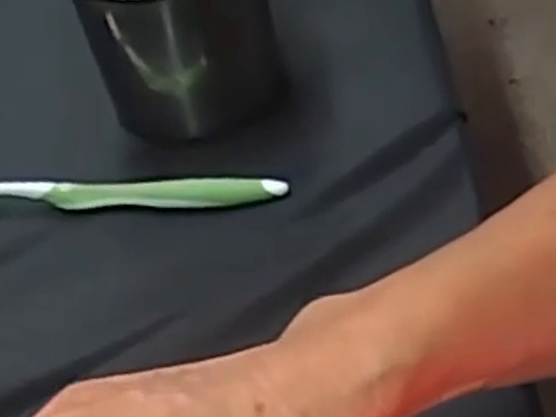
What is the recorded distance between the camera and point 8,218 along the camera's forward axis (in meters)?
0.50

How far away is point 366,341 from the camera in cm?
28.1

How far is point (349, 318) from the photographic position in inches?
11.49

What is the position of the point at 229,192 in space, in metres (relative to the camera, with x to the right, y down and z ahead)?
(-0.024, -0.007, 0.477)

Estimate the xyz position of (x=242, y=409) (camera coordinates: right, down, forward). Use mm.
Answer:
(-10, 57, 263)

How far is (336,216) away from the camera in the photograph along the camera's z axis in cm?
46.4

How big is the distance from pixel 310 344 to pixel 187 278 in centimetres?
17.6

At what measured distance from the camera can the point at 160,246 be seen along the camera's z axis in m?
0.47

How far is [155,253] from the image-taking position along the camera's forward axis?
46.9cm

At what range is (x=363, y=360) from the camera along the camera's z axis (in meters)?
0.28

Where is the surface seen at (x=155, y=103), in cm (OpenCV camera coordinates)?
(-6.5, -5.6, 52.5)

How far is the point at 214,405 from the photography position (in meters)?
0.26

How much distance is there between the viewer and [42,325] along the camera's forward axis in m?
0.46
